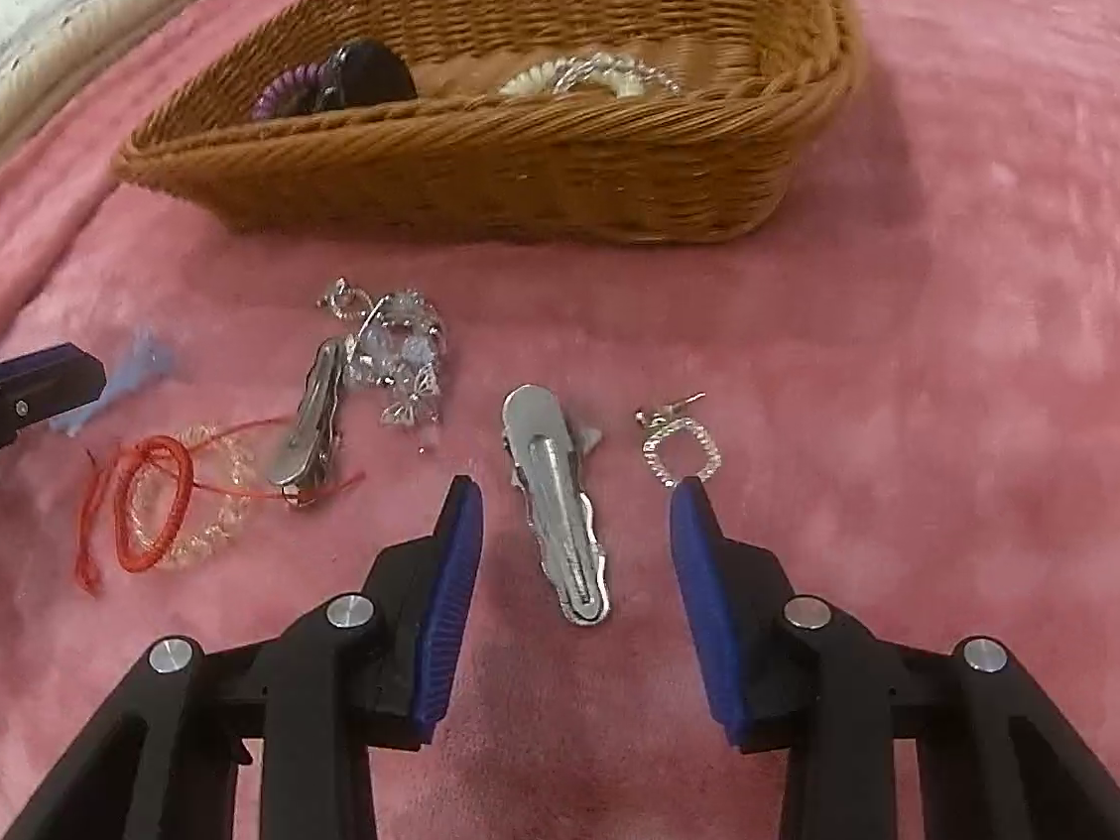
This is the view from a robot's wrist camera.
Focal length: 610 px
in this photo, which way does the wicker basket located at x=504, y=182 have to slide to end up at the small silver earring: right or left?
Answer: right
Is the silver hair clip skinnier than 1in? True or false?
Answer: true
Relative to where the small silver earring is in the frame, is the wicker basket located at x=504, y=182 up or down?
Answer: up
The silver hair clip is the goal: which vertical direction on screen gets the wicker basket located at x=504, y=182 there?
Answer: down
